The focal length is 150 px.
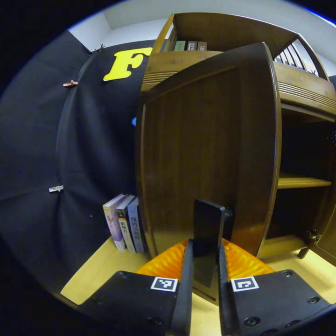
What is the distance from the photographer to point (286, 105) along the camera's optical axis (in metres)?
0.241

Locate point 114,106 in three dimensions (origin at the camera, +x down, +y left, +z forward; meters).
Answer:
(-0.389, 0.326, 0.747)

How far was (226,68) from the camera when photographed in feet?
0.393

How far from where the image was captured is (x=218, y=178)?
149 millimetres

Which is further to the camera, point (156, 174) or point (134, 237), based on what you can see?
point (134, 237)

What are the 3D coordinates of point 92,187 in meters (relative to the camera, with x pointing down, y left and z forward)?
(0.128, 0.478, 0.836)

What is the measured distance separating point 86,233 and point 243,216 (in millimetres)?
1090

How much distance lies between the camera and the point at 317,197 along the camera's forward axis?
0.293 metres

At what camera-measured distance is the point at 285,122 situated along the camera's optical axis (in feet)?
1.420

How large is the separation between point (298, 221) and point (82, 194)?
114.8 centimetres

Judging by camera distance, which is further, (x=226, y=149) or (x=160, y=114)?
(x=160, y=114)

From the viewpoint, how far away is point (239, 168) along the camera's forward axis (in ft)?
0.414

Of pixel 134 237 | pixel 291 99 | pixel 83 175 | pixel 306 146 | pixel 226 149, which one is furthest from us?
pixel 83 175

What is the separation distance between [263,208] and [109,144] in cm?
82.2

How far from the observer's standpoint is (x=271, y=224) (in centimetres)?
50.3

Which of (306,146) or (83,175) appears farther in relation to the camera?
(83,175)

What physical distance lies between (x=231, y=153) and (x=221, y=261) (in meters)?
0.110

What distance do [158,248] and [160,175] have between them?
24.9 centimetres

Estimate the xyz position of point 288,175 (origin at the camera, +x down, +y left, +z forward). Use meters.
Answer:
(0.027, -0.381, 0.364)

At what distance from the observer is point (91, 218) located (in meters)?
0.886

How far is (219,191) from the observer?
0.150 m

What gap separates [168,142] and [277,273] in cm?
22.8

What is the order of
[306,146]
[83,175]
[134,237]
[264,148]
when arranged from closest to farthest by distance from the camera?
[264,148] < [306,146] < [134,237] < [83,175]
